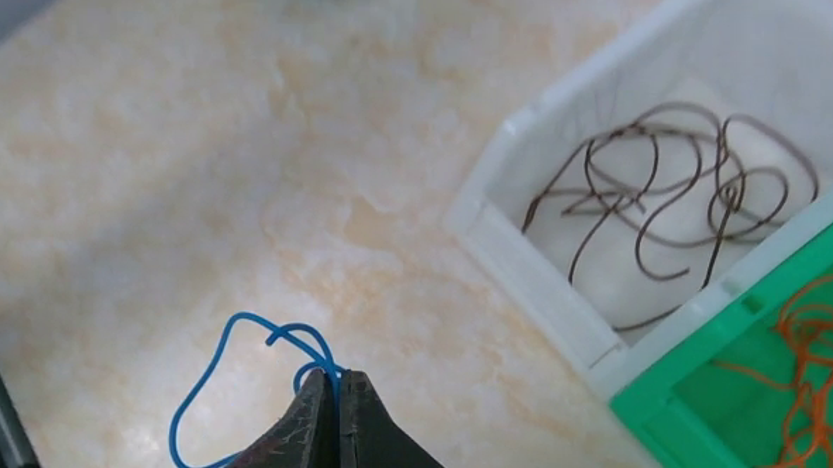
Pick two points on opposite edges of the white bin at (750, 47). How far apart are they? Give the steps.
True size ≈ 12.0 cm
Edges: (614, 41), (784, 259)
Size in the image = √((784 − 614)² + (259 − 41)²) = 276 px
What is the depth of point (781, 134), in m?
0.318
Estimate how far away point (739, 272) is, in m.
0.235
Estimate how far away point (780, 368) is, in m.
0.287
